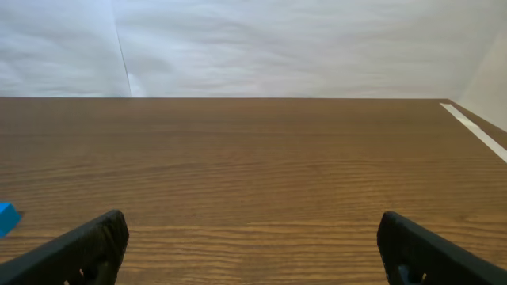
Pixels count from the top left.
The blue cube: how far in front of the fingers, along the direction the hand points (m)? Use a full sentence.
Answer:
Depth-wise, along the approach, the blue cube lies in front of the fingers by 0.144 metres.
how much do we shift the wrist sideways to center the fingers on the blue cube
Answer in m. Use a full sentence.
Answer:
To be in line with the blue cube, the fingertips should slide 0.279 metres left.
